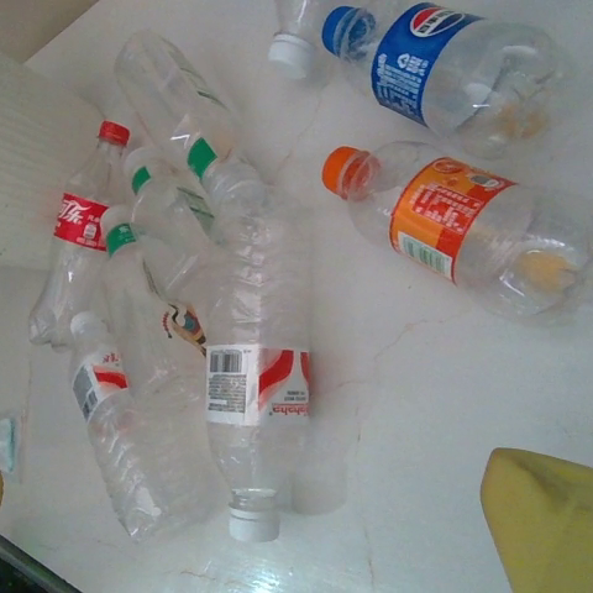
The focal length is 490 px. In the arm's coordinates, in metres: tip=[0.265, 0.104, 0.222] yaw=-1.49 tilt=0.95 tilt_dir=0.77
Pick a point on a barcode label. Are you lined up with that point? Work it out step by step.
Barcode label: pixel (428, 256)
Spot straight below the gripper: (512, 429)
Offset right in the image ≈ -0.018 m
Offset up in the image ≈ 0.085 m
Image right, in the arm's axes = (cos(yaw), sin(yaw)) = (cos(-1.49), sin(-1.49)) = (0.081, -0.997)
Image up, in the arm's axes = (-sin(yaw), cos(yaw)) = (0.997, 0.081)
Move = offset right * image right + offset up * image up = -0.018 * (0.081, -0.997) + 0.085 * (0.997, 0.081) = (0.083, 0.025) m
New position = tip + move = (0.265, 0.104) + (0.083, 0.025) = (0.348, 0.129) m
Length of the move = sqrt(0.083^2 + 0.025^2) = 0.087 m
Lined up (within 0.02 m)? 0.087 >= 0.02, so no
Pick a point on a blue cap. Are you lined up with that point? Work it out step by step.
Blue cap: pixel (334, 27)
Spot straight below the gripper: (512, 429)
Offset right in the image ≈ -0.070 m
Offset up in the image ≈ 0.255 m
Image right, in the arm's axes = (cos(yaw), sin(yaw)) = (cos(-1.49), sin(-1.49)) = (0.081, -0.997)
Image up, in the arm's axes = (-sin(yaw), cos(yaw)) = (0.997, 0.081)
Move = offset right * image right + offset up * image up = -0.070 * (0.081, -0.997) + 0.255 * (0.997, 0.081) = (0.249, 0.090) m
New position = tip + move = (0.265, 0.104) + (0.249, 0.090) = (0.514, 0.194) m
Length of the move = sqrt(0.249^2 + 0.090^2) = 0.265 m
Lined up (within 0.02 m)? 0.265 >= 0.02, so no
